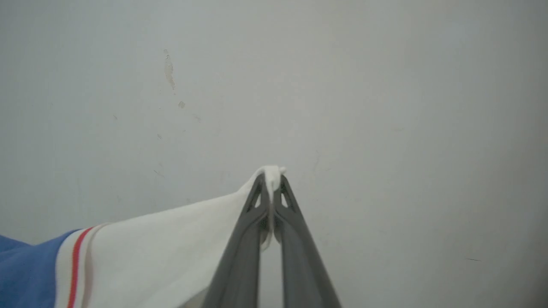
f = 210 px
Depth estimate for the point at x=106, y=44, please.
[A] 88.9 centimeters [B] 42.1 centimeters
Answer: B
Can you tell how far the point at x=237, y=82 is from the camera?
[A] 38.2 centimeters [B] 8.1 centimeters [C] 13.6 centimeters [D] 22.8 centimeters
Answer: A
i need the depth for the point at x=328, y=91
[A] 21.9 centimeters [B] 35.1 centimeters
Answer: B
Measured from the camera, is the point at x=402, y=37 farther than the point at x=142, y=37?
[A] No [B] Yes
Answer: A
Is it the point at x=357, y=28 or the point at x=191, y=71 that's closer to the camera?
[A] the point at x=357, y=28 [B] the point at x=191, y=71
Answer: A
